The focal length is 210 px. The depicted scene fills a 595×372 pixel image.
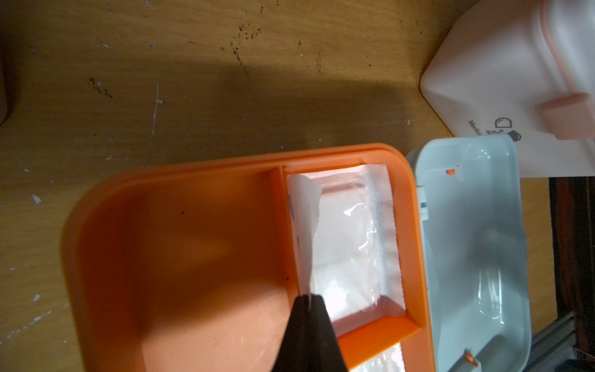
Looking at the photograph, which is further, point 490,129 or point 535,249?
point 535,249

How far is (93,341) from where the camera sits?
2.89 inches

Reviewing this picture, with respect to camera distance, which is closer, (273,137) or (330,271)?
(330,271)

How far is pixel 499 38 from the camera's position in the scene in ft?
0.67

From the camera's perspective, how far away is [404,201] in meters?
0.13

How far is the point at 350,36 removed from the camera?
10.11 inches

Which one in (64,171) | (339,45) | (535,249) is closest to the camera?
(64,171)

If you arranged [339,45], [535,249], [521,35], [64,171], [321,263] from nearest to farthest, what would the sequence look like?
[321,263] < [64,171] < [521,35] < [339,45] < [535,249]

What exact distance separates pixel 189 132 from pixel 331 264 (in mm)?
168

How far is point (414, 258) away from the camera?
5.01 inches

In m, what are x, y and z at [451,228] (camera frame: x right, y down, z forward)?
(0.137, 0.035, 0.196)

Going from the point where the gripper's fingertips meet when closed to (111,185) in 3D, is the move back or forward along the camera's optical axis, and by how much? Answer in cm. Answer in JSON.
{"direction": "back", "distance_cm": 2.0}

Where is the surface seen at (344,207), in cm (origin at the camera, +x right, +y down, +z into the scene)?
(2.6, 1.2, 13.6)

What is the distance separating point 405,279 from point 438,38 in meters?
0.34

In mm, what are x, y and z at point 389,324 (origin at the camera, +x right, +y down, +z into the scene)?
(56, 85, 138)

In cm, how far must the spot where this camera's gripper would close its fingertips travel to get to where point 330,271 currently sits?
4.2

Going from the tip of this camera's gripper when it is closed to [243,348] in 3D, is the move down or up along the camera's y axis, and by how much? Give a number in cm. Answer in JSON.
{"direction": "down", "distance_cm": 3.5}

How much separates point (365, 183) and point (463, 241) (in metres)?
0.14

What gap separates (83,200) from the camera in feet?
0.24

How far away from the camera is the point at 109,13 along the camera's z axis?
173 millimetres

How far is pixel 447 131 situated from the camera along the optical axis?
1.040ft

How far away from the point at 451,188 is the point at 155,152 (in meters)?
0.27

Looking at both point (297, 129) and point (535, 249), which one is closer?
point (297, 129)

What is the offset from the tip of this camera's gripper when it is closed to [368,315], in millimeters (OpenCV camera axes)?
(43, 30, 47)

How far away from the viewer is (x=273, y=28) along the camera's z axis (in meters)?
0.22

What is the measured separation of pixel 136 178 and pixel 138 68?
161mm

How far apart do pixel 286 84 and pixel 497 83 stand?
22.0 cm
